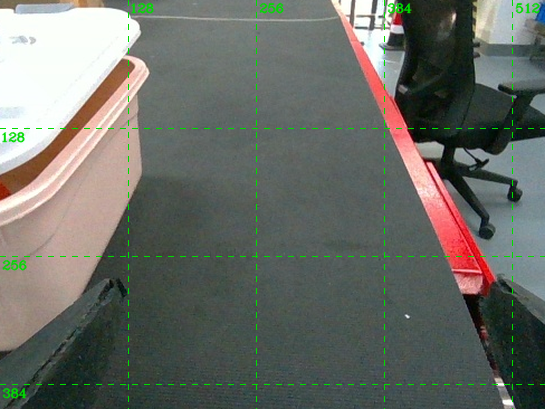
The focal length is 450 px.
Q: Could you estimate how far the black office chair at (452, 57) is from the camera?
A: Approx. 153 centimetres
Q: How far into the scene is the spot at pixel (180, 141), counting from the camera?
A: Approx. 68 centimetres
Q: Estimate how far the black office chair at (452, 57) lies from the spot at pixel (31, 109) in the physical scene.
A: Approx. 153 centimetres
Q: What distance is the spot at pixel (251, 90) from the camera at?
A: Approx. 88 centimetres
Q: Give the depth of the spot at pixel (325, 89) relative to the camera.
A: Approx. 90 centimetres
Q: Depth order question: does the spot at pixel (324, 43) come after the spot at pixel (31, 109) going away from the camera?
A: Yes
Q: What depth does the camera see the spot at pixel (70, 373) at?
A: Approx. 8 centimetres
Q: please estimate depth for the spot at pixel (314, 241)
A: Approx. 48 centimetres
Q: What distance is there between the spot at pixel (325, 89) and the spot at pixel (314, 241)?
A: Approx. 51 centimetres
